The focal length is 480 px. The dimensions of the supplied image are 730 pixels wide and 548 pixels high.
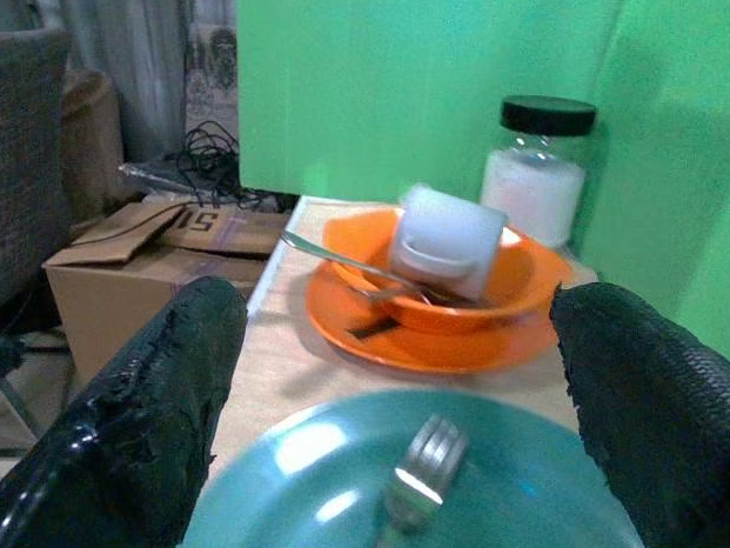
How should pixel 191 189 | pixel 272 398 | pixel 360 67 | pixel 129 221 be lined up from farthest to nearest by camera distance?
1. pixel 191 189
2. pixel 129 221
3. pixel 360 67
4. pixel 272 398

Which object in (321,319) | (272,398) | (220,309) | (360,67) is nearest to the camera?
(220,309)

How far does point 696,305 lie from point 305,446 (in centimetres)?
27.3

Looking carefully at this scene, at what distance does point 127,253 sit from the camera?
0.800 metres

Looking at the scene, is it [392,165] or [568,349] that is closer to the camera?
[568,349]

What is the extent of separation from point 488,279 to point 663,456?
0.306 meters

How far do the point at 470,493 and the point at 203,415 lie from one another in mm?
199

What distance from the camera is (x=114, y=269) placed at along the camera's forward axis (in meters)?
0.799

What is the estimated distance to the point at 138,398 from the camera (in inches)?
2.47

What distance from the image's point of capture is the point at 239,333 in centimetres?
9.8

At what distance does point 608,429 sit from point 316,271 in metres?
0.358

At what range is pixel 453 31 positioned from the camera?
0.534 meters

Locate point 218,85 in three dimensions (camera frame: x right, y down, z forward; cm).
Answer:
(-42.6, -54.6, 136.1)

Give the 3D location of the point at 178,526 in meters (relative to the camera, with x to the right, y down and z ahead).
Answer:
(-0.028, 0.038, 0.071)

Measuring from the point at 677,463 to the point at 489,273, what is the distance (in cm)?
30.4

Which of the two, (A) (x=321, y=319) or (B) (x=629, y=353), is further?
(A) (x=321, y=319)

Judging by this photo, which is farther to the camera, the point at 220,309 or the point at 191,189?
the point at 191,189

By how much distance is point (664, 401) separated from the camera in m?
0.067

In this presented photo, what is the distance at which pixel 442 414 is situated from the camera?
26.4 centimetres

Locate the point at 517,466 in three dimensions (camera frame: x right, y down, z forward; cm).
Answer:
(7.9, 9.9, 24.5)

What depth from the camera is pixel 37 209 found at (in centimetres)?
92.5

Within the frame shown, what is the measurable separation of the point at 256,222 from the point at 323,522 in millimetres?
775

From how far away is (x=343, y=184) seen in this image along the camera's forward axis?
62.7 centimetres
